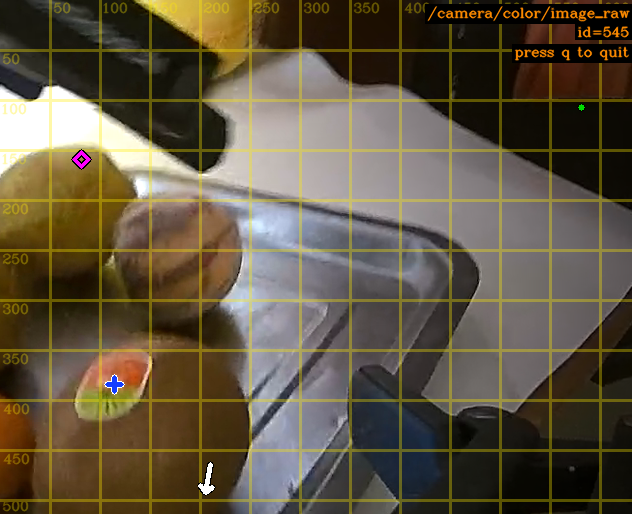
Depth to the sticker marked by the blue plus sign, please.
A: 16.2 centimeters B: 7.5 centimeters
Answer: A
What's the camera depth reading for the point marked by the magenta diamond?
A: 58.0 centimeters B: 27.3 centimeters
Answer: B
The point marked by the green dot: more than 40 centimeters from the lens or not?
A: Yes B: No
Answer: A
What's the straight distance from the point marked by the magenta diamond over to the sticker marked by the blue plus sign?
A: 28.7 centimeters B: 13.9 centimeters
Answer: B
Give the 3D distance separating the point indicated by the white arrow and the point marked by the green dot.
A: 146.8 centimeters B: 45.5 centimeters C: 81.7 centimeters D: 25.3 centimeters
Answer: C
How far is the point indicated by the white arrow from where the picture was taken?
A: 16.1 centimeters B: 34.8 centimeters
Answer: A
